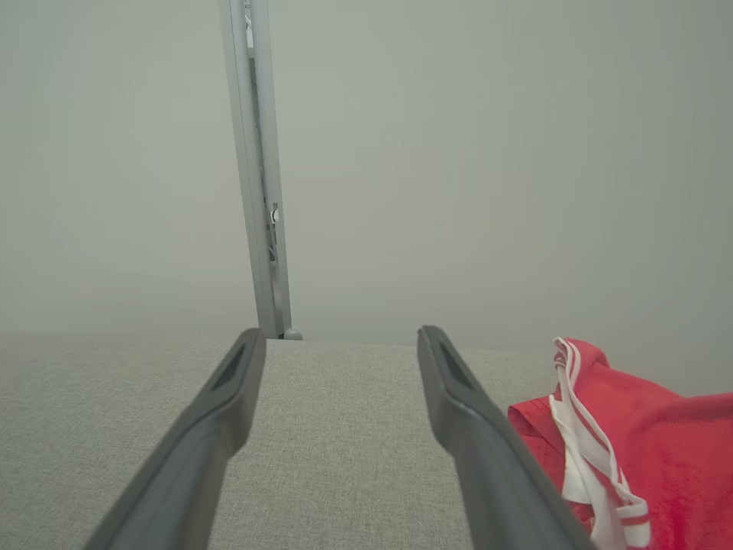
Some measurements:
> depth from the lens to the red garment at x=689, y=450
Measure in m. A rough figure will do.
approximately 0.23 m
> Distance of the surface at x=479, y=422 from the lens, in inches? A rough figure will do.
approximately 3 in
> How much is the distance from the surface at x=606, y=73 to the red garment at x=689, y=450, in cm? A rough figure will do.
approximately 53 cm
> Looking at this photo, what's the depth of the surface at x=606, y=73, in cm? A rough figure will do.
approximately 55 cm
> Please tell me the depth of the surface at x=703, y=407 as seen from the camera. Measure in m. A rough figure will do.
approximately 0.26 m
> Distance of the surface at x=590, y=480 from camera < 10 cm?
nope
